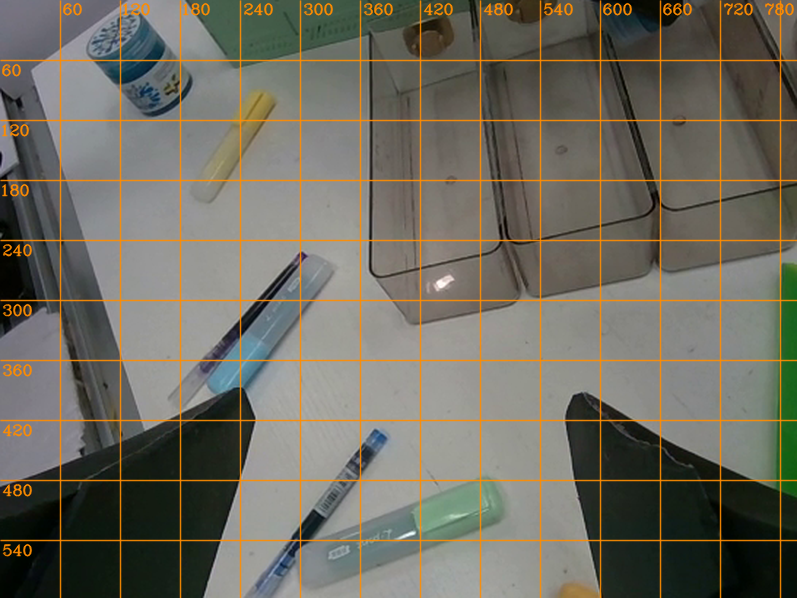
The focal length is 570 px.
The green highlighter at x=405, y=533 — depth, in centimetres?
30.2
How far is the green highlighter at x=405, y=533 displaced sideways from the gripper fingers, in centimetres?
left: 0.8
